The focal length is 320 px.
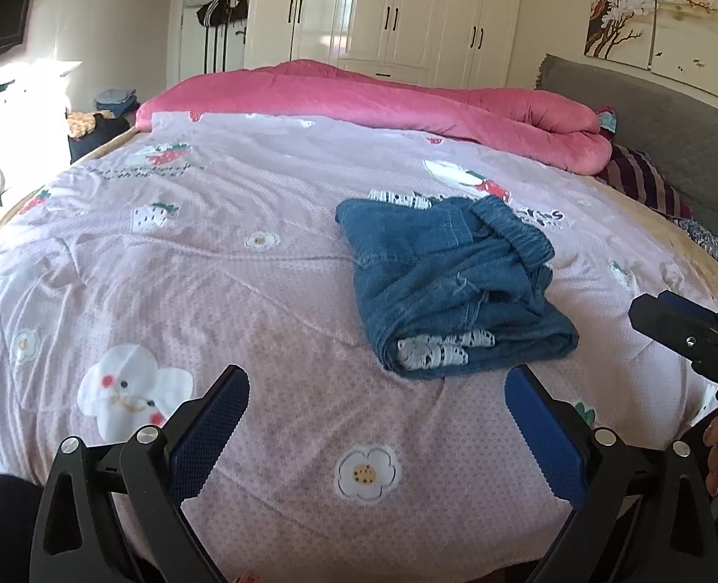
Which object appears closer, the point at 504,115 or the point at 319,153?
the point at 319,153

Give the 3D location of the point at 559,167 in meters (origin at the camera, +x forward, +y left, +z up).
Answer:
(0.818, -0.642, 0.399)

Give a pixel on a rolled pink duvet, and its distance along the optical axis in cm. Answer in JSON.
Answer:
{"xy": [375, 98], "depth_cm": 69.1}

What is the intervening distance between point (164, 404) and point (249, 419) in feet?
0.19

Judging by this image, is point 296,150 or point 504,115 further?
point 504,115

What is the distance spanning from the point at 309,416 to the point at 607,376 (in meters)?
0.24

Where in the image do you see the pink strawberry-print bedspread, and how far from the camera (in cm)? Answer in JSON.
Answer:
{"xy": [220, 284], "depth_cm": 24.5}

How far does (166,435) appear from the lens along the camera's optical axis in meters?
0.07

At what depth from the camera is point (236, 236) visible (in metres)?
0.31

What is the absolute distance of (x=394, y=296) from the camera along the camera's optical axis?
0.19 m

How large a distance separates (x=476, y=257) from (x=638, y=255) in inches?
16.70

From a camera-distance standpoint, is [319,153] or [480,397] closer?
[480,397]

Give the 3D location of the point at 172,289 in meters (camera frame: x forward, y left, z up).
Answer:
(0.230, 0.154, 0.000)

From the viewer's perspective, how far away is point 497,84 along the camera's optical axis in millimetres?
2336

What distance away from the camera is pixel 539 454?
7.7cm

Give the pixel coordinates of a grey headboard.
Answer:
(685, 124)

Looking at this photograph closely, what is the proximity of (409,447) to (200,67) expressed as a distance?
12.049 ft

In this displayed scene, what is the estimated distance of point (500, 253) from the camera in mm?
224

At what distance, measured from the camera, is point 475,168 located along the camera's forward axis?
0.54m

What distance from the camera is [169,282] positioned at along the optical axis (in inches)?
9.33
